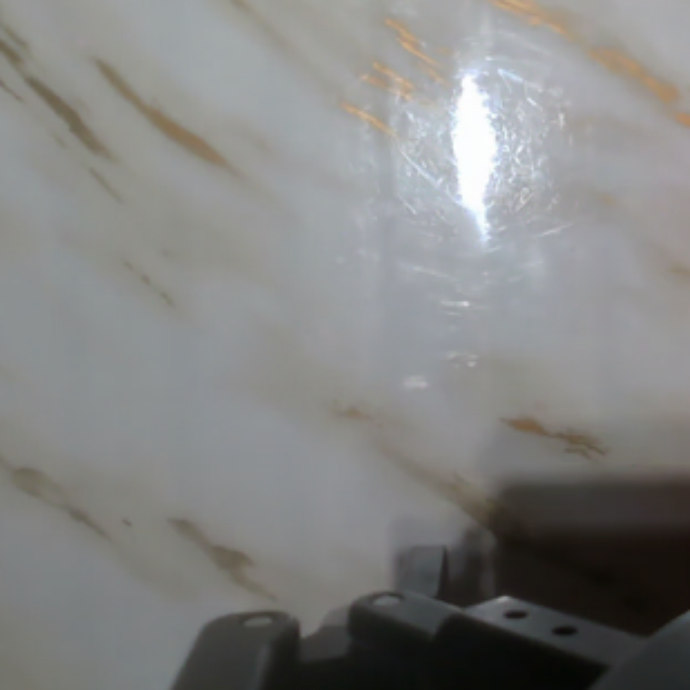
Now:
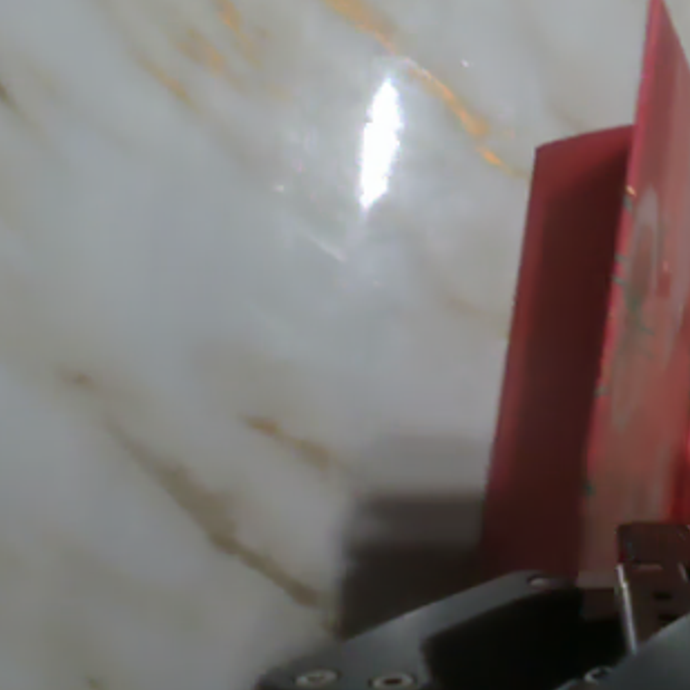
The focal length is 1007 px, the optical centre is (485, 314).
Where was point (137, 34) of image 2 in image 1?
[328, 77]
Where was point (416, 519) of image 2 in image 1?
[685, 488]
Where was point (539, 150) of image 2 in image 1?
out of view
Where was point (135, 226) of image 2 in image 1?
[363, 259]
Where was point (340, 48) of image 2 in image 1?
[519, 45]
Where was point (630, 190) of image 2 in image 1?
out of view
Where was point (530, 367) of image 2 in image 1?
out of view
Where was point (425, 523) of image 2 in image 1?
out of view
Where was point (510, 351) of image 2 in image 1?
out of view
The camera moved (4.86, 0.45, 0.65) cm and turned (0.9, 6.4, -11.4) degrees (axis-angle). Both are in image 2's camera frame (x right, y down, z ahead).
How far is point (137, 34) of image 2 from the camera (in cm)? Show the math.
Match in image 1: (328, 77)
Lens distortion: small
Corrected for the turn = (328, 77) rotated by (-0.9, -6.4, 11.4) degrees = (262, 51)
Disparity in x = 262 − 137 = 125 px
Pixels from centre = 262 − 485 = -223 px
Depth = (focal length × move right − pixels from centre × move ahead) ÷ disparity = (1007 × 4.86 − (-223) × 0.65) ÷ 125 = (4894.02 − (-144.95)) ÷ 125 = 5038.97 ÷ 125 = 40.3 cm
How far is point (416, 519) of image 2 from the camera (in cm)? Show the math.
Match in image 1: (685, 488)
Lens distortion: small
Corrected for the turn = (685, 488) rotated by (-0.9, -6.4, 11.4) degrees = (532, 526)
Disparity in x = 532 − 416 = 116 px
Pixels from centre = 532 − 485 = 47 px
Depth = (focal length × move right − pixels from centre × move ahead) ÷ disparity = (1007 × 4.86 − 47 × 0.65) ÷ 116 = (4894.02 − 30.55) ÷ 116 = 4863.47 ÷ 116 = 41.9 cm
